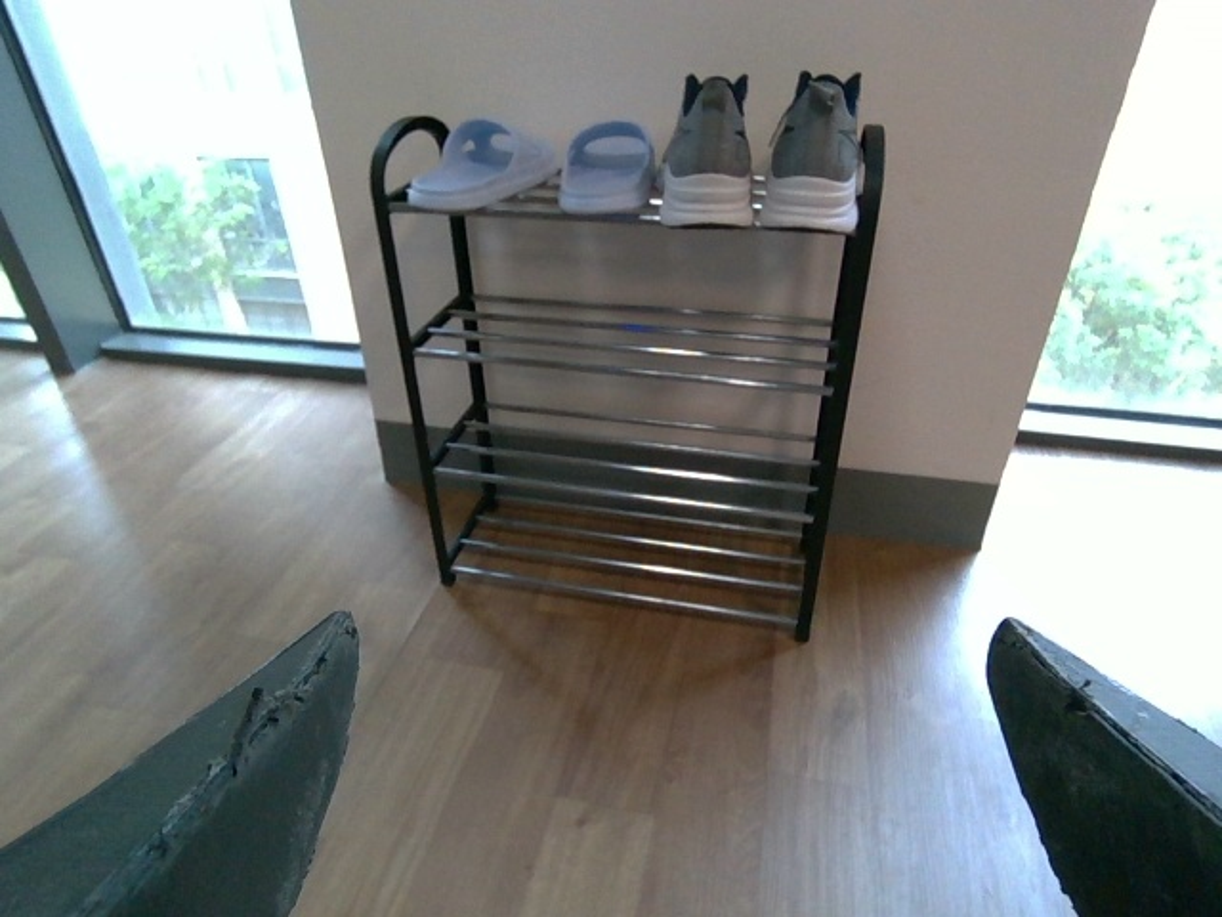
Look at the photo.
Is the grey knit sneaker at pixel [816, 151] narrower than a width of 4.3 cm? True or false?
false
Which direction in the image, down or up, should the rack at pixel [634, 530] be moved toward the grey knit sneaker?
up
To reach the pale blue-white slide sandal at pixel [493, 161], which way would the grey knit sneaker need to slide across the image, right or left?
left
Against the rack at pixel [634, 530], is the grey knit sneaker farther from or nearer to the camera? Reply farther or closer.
closer
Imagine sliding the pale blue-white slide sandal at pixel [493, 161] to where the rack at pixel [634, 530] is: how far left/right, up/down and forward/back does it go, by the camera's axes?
16.1 cm right, 42.1 cm down, 34.1 cm forward
